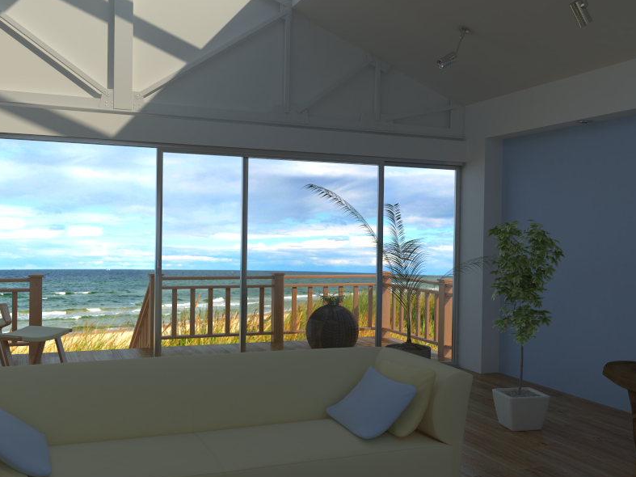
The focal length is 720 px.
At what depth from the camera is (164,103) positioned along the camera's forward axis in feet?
19.5

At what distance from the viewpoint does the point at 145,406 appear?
3421 mm

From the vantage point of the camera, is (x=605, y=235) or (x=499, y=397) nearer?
(x=499, y=397)

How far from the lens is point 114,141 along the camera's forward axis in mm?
5735

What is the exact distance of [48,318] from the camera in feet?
38.8

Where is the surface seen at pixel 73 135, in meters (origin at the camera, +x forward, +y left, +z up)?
(5.58, 1.87, 0.79)

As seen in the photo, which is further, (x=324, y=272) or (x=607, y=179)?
(x=324, y=272)

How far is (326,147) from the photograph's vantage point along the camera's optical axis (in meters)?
6.35

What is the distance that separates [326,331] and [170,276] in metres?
1.48

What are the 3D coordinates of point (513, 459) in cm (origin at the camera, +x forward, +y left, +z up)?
(410, -113, -128)

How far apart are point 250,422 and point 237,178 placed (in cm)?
294

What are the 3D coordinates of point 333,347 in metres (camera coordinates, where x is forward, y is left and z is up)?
(6.48, -0.14, -0.98)

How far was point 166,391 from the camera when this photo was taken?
3.48 meters

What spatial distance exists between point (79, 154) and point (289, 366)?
9235 mm

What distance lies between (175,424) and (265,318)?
9.20 feet

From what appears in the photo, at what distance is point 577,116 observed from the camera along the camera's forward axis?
5.47m

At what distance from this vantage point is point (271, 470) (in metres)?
2.98

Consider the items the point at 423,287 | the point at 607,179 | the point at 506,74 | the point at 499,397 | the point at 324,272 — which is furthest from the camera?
the point at 423,287

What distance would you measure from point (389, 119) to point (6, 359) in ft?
12.7

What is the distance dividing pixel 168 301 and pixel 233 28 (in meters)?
2.37

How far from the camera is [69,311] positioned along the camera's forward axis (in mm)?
11923

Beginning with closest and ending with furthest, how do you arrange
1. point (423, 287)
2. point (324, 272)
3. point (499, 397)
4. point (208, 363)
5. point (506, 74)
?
point (208, 363)
point (499, 397)
point (506, 74)
point (324, 272)
point (423, 287)

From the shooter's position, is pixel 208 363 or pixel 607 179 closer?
pixel 208 363
